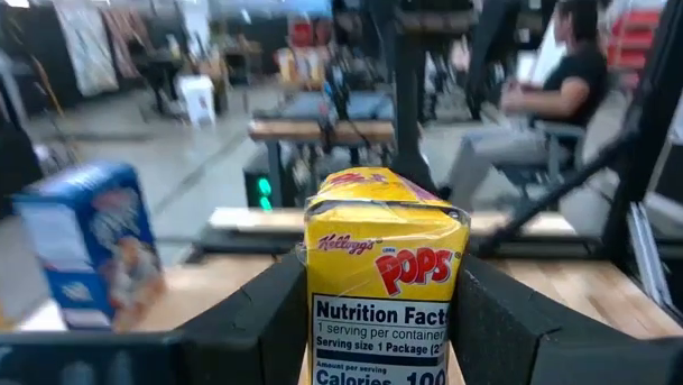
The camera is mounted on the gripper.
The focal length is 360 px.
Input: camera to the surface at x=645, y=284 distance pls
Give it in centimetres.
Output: About 55.0 centimetres from the camera.
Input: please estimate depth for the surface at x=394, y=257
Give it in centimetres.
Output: Roughly 8.7 centimetres from the viewpoint.
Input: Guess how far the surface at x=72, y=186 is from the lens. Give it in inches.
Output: Depth: 9.9 inches.
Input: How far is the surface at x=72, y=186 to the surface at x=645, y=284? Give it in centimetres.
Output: About 73.9 centimetres.
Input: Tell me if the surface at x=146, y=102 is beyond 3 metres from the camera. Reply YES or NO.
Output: YES.
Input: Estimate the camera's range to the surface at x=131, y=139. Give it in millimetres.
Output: Its depth is about 4822 millimetres.
